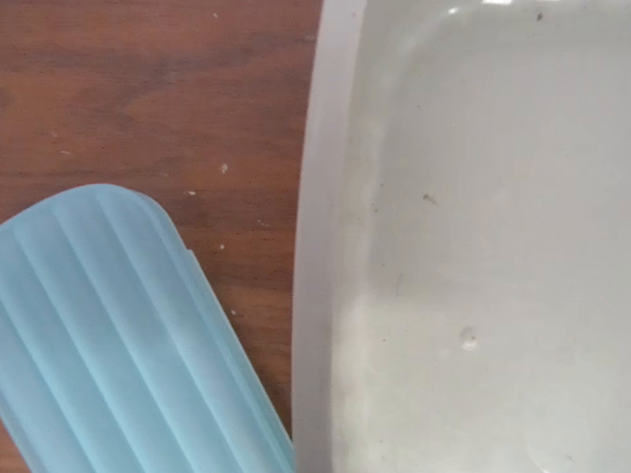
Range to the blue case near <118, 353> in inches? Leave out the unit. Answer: 5.5
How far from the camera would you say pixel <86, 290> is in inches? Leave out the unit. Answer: 5.5
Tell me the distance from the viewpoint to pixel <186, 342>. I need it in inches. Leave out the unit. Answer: 5.5
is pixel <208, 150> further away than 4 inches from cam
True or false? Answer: true
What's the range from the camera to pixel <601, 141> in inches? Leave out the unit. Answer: 6.1
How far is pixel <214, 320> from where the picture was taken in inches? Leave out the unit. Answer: 5.6
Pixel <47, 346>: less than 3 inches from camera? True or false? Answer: false
